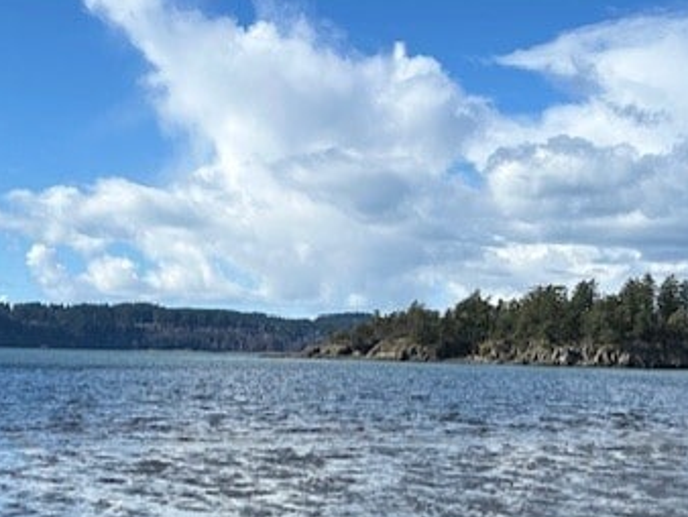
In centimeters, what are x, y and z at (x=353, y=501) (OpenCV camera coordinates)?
(26, 692, 3267)

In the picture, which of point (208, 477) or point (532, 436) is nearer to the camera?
point (208, 477)

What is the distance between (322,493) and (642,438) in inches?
1126

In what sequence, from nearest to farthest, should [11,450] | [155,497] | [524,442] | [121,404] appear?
[155,497] → [11,450] → [524,442] → [121,404]

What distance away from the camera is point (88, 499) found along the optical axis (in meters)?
32.3

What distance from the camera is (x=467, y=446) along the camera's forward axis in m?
51.3

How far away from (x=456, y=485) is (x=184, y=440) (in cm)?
1824

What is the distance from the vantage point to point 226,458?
44.0 m

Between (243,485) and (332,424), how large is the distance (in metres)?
28.5

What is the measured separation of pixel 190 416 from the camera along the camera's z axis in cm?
6914

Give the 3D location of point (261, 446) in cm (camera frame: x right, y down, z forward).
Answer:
(-351, 805, 4924)

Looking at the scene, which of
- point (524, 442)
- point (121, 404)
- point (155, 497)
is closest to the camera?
point (155, 497)

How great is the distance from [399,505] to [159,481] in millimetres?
8659

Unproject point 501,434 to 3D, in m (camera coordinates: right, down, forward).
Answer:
(8.06, 9.01, 58.66)

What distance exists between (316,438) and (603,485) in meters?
19.2

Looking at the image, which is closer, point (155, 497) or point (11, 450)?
point (155, 497)

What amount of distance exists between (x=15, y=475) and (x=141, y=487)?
5.37 metres

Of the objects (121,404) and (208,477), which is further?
(121,404)

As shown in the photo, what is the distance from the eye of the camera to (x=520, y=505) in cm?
3238

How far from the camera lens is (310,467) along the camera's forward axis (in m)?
41.6

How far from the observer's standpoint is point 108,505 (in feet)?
102

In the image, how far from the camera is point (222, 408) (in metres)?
78.3

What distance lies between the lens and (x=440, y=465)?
4341 cm
